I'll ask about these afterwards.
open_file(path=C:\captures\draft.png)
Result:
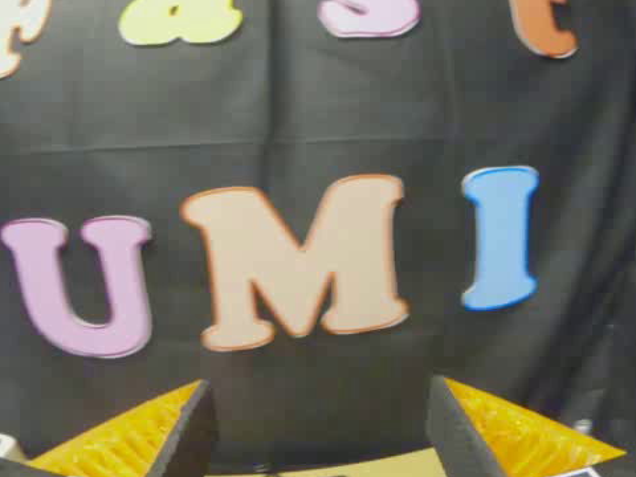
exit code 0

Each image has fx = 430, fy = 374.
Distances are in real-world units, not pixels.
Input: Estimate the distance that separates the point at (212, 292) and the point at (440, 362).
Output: 44.2 centimeters
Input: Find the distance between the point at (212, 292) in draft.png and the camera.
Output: 70.5 centimeters
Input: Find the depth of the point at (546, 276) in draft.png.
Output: 78.2 centimeters
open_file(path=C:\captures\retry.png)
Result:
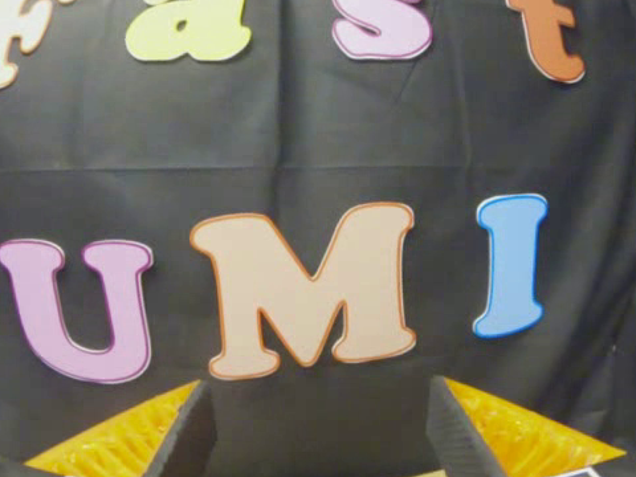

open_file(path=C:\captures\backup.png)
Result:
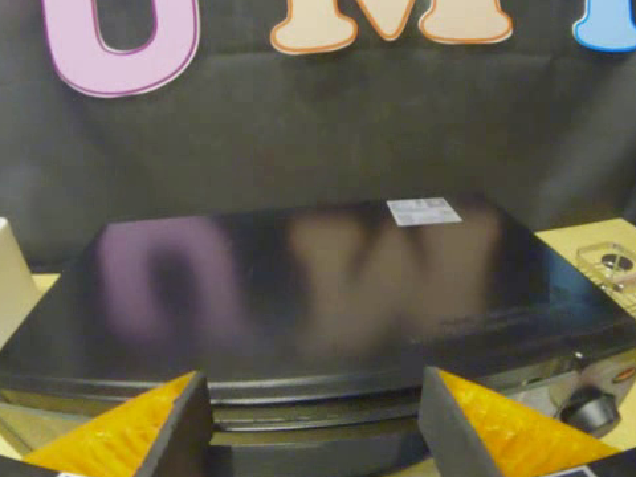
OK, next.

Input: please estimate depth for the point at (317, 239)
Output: 27.3 centimeters
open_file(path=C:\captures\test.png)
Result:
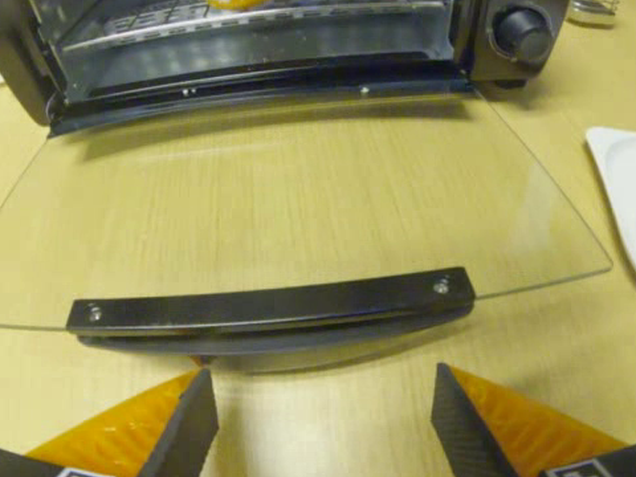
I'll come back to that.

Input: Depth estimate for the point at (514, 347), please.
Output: 16.2 centimeters
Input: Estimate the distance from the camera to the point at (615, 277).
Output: 18.0 centimeters
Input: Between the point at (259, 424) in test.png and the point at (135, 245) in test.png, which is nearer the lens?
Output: the point at (259, 424) in test.png
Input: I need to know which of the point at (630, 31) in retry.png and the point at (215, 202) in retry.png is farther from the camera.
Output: the point at (630, 31) in retry.png
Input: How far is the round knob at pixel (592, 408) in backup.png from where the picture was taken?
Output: 16.3 centimeters
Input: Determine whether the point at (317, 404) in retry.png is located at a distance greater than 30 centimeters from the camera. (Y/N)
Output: Y
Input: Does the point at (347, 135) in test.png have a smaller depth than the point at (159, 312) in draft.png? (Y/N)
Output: Y
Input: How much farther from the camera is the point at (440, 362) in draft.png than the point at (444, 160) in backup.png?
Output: 13.8 centimeters
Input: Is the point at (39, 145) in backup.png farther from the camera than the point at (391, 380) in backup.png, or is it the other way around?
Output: the point at (39, 145) in backup.png
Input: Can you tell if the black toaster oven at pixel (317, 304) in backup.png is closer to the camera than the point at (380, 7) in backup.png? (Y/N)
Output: Y
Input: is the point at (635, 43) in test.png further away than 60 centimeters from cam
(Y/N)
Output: N
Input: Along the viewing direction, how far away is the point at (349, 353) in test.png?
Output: 16.3 centimeters
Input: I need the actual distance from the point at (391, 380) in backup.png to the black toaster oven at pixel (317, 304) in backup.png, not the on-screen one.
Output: 6.5 centimeters
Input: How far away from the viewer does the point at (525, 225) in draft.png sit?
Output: 76.3 centimeters
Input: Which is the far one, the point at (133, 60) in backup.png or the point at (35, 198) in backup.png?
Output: the point at (35, 198) in backup.png
